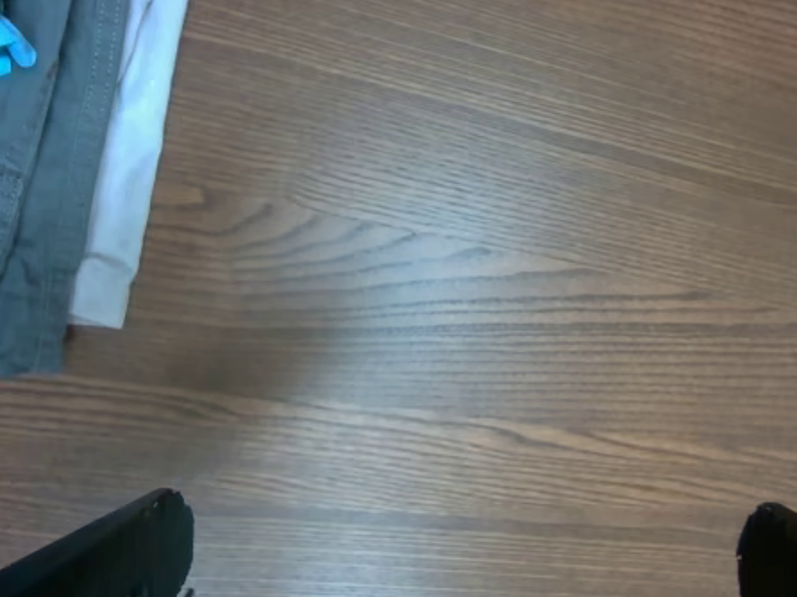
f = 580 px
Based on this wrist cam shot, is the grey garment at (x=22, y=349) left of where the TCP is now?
yes
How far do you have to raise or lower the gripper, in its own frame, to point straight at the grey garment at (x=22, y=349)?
down: 7.1 centimetres
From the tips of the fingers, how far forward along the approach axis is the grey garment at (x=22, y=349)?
18.4 centimetres
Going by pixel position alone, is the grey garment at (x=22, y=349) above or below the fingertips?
above
